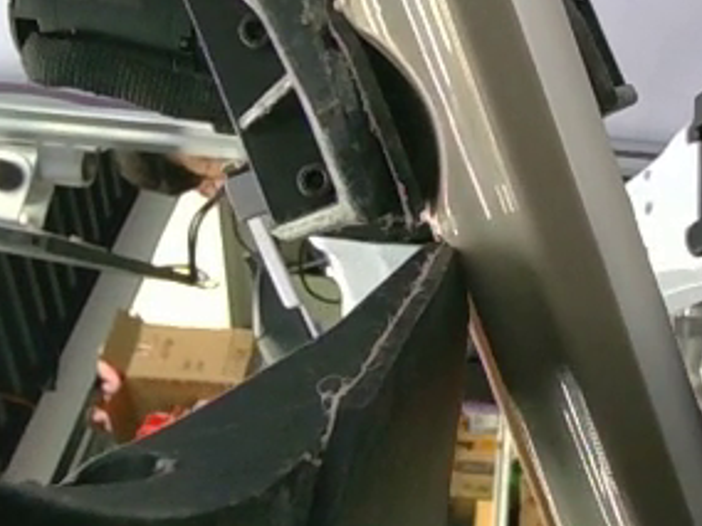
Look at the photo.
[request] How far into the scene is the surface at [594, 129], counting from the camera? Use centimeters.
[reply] Depth: 12.0 centimeters.
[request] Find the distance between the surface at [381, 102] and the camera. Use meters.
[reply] Close to 0.137 meters.
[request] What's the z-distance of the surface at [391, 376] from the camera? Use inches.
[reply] The surface at [391, 376] sits about 3.9 inches away.
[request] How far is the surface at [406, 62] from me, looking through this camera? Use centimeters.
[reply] About 13.0 centimeters from the camera.
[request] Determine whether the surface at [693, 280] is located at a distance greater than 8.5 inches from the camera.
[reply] yes
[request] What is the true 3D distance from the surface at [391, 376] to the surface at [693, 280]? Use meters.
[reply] Just about 0.330 meters.
